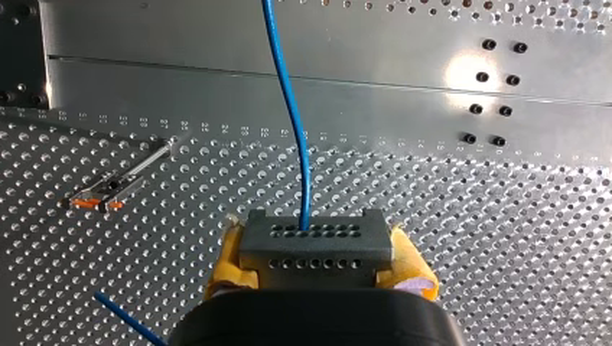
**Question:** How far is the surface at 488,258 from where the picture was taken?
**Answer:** Around 48.5 cm

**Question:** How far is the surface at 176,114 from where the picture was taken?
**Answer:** Around 43.1 cm

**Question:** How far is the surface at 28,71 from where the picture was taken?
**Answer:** Around 41.2 cm

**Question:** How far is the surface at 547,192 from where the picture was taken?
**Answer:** Around 46.1 cm

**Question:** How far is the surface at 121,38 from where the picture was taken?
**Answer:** Around 40.8 cm

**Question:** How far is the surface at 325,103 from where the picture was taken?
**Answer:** Around 42.9 cm

